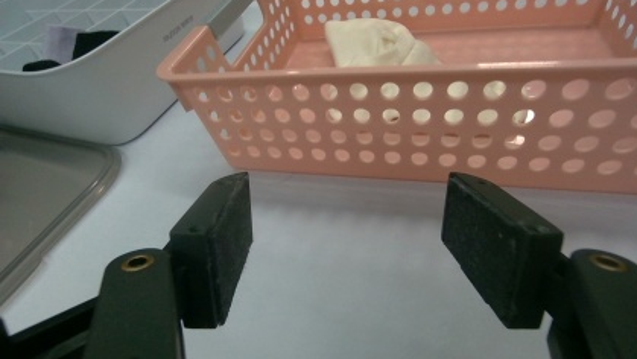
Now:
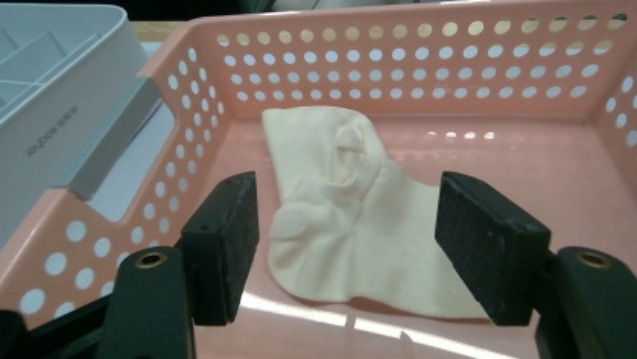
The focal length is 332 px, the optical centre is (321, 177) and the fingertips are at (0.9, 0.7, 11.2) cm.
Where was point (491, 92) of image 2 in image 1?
[508, 4]
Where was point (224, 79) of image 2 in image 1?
[296, 3]
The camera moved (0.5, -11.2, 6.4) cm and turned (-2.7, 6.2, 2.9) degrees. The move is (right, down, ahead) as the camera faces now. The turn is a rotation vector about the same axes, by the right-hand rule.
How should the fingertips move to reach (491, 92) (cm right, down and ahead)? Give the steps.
Same point in image 1: (508, 4)
Lens distortion: small
With the camera's turn undone = (508, 4) rotated by (2.7, -6.2, -2.9) degrees = (458, -15)
Parallax in y = -15 - 92 = -107 px
Pixels from centre = -15 - 177 = -192 px
Depth = (focal length × move down - pixels from centre × move ahead) / parallax = (332 × (-11.2) - (-192) × 6.4) / (-107) = (-3718.4 - (-1228.8)) / (-107) = -2489.6 / (-107) = 23.3 cm
Right of the camera ≈ 12.1 cm
Down from the camera ≈ -6.1 cm
From the fingertips = (right, down, depth) - fingertips = (12.1, -6.1, 23.3) - (0.9, 0.7, 11.2) = (11.2, -6.8, 12.1) cm
Between the fingers? no
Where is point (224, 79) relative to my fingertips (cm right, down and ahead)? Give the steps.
Same point in image 1: (296, 3)
Lens distortion: small
With the camera's turn undone = (296, 3) rotated by (2.7, -6.2, -2.9) degrees = (249, -18)
Parallax in y = -18 - 79 = -97 px
Pixels from centre = -18 - 177 = -195 px
Depth = (focal length × move down - pixels from centre × move ahead) / parallax = (332 × (-11.2) - (-195) × 6.4) / (-97) = (-3718.4 - (-1248)) / (-97) = -2470.4 / (-97) = 25.5 cm
Right of the camera = (x - centre x) × depth / focal length = (224 - 321) × 25.5 / 332 = -7.5 cm
Down from the camera = (y - centre y) × depth / focal length = (79 - 177) × 25.5 / 332 = -7.5 cm
From the fingertips = (right, down, depth) - fingertips = (-7.5, -7.5, 25.5) - (0.9, 0.7, 11.2) = (-8.4, -8.2, 14.3) cm
Between the fingers? no
